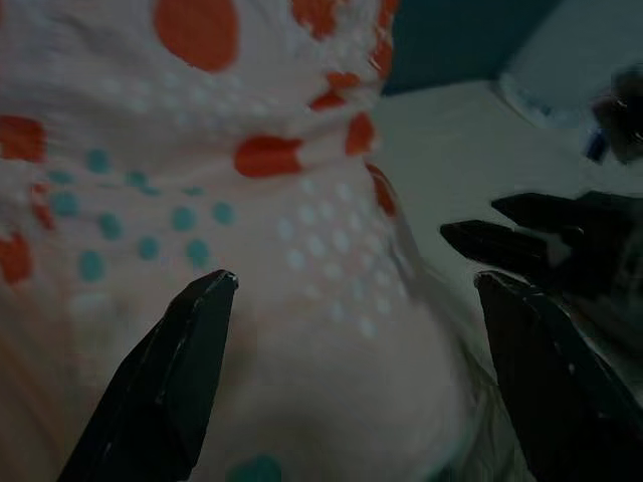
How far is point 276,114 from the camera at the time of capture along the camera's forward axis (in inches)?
11.99

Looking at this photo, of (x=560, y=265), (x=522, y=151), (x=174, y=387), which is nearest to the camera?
(x=174, y=387)

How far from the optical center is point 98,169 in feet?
0.780

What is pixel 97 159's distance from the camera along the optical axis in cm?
23.7

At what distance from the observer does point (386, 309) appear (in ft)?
0.958

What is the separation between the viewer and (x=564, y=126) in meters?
1.018

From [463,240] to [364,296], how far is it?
7.7cm

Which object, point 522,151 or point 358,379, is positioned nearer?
point 358,379

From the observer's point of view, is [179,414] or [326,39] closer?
[179,414]

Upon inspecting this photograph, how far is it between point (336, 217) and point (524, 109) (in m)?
0.923

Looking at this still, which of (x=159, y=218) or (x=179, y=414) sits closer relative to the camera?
(x=179, y=414)

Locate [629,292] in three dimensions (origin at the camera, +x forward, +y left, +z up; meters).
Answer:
(0.222, -0.166, -0.029)

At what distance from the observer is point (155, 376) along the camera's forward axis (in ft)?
0.230

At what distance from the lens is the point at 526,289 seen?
91mm

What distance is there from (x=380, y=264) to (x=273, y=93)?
0.149m

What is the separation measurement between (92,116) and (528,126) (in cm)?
98.2

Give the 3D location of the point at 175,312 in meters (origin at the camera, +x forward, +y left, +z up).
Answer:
(0.085, 0.031, -0.015)

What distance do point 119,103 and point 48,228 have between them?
0.080 meters

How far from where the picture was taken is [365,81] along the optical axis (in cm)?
36.6

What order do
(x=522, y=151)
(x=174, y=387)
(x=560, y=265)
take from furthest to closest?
(x=522, y=151) → (x=560, y=265) → (x=174, y=387)

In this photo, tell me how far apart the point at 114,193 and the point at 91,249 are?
38mm

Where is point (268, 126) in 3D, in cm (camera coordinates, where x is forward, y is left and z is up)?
(29.9, 4.1, 8.3)

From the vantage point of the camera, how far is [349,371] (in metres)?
0.251
